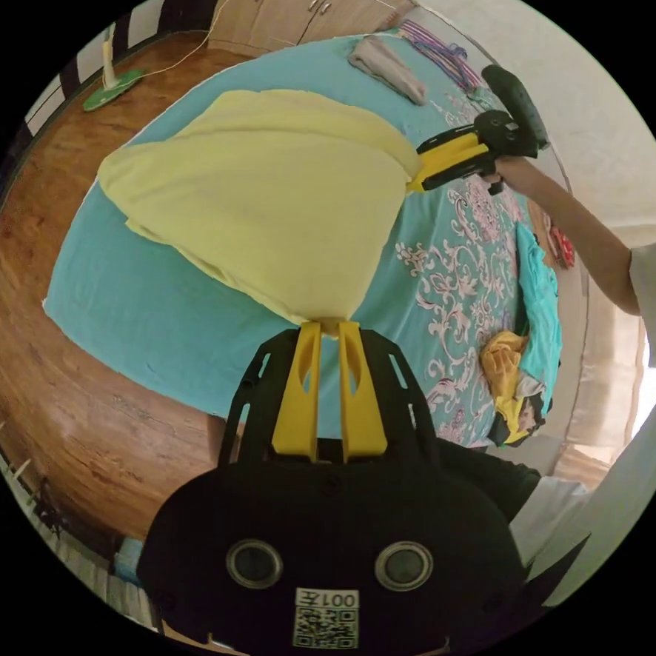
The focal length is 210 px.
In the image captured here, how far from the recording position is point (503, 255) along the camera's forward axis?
15.91 inches

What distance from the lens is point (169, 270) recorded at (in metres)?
0.147

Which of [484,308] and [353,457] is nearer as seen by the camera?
[353,457]

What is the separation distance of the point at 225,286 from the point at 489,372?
0.452m

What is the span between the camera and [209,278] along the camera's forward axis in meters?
0.163

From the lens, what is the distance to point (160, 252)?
14.2 centimetres

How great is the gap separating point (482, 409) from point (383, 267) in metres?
0.373

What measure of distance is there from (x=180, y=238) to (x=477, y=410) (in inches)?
20.82

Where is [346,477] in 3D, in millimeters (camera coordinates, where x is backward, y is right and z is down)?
(-49, 5, 41)

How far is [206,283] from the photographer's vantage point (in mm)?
162

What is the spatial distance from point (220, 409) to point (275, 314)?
0.102 metres

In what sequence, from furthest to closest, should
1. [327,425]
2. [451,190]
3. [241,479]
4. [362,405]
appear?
[451,190], [327,425], [362,405], [241,479]

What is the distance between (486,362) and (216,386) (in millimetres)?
435

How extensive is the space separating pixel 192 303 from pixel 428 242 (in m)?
0.307

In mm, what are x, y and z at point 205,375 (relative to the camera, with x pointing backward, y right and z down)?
(-162, -107, 41)

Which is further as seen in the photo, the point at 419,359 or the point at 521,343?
the point at 521,343

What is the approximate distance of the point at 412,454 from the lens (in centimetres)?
5.7

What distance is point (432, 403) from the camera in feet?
0.899

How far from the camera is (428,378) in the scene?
0.268 m

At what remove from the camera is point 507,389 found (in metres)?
0.368

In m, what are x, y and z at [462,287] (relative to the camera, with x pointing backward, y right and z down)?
(-0.312, 0.233, -0.070)

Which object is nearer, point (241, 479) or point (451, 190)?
point (241, 479)

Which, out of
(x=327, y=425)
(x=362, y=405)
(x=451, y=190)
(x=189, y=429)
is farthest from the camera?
(x=189, y=429)
